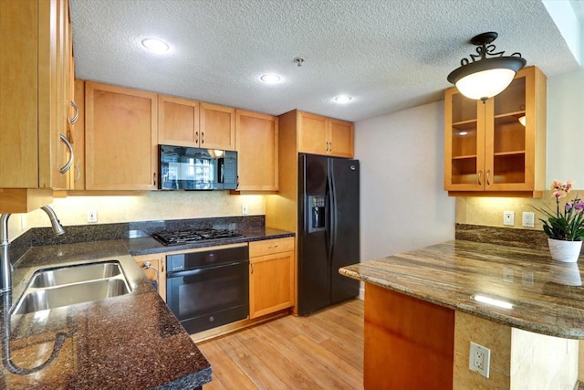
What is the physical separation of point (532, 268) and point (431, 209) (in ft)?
3.83

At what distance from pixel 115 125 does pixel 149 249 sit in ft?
3.47

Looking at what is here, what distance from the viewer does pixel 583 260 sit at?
69.9 inches

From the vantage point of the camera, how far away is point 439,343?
1361mm

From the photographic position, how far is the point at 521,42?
1.62 metres

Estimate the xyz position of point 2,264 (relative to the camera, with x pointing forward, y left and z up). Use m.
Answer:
(1.26, 1.29, -0.31)

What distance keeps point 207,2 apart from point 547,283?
2079 millimetres

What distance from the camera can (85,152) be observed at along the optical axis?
7.22 ft

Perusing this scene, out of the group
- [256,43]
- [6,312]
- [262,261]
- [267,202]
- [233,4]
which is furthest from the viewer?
[267,202]

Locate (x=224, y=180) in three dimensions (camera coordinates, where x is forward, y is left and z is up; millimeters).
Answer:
(2811, 674, 145)

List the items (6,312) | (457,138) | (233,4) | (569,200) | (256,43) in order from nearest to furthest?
(6,312) < (233,4) < (256,43) < (569,200) < (457,138)

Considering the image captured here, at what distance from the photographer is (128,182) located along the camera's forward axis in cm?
238

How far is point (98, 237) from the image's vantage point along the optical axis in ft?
8.14

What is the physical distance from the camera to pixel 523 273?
155cm

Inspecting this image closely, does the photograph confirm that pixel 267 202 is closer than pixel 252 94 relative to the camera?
No

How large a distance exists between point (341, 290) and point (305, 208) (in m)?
1.10

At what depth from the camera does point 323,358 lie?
89.4 inches

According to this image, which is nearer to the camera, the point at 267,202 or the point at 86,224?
the point at 86,224

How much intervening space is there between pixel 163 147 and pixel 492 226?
9.35ft

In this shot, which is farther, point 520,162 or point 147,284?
point 520,162

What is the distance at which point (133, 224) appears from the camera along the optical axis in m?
2.64

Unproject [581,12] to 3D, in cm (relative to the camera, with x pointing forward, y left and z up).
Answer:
(180, -184, 116)

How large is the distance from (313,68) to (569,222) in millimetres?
2030
